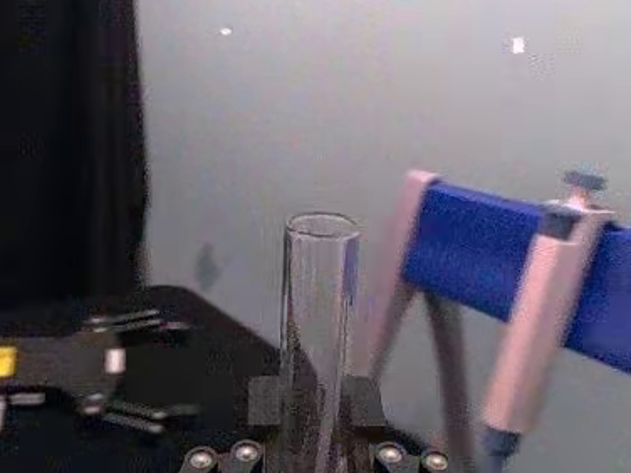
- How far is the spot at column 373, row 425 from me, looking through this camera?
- 147 mm
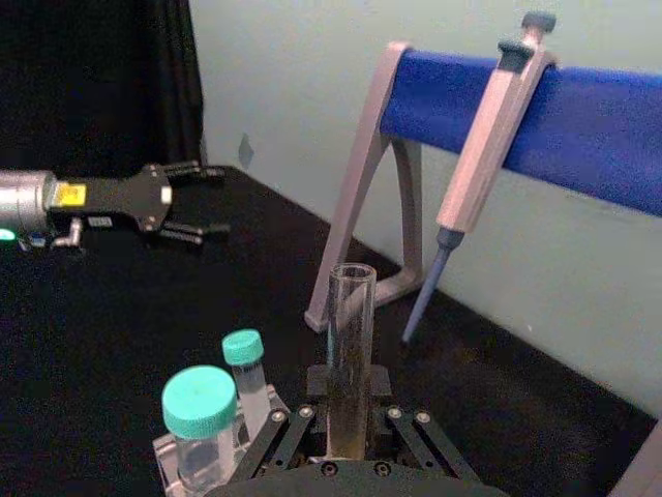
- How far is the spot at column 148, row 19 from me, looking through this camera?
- 843 mm
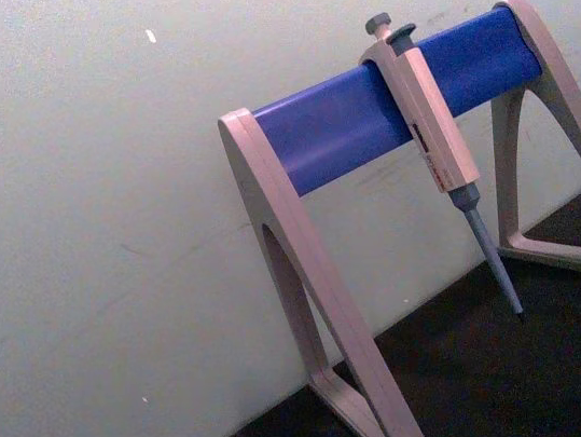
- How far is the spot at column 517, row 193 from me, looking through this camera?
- 487 mm
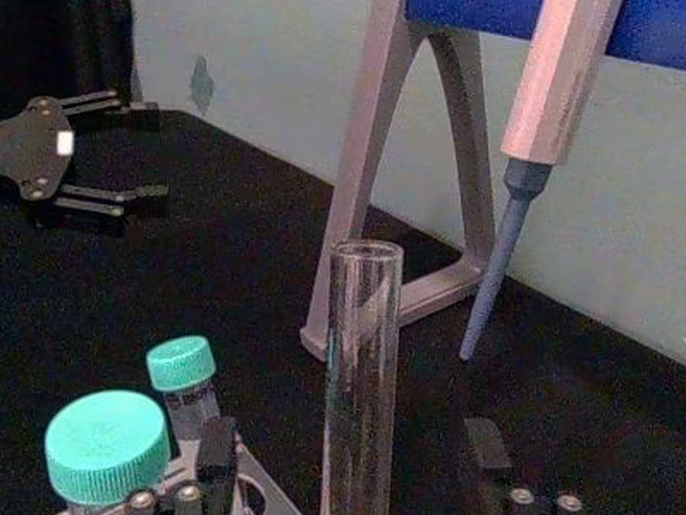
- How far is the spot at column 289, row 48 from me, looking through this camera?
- 659 mm
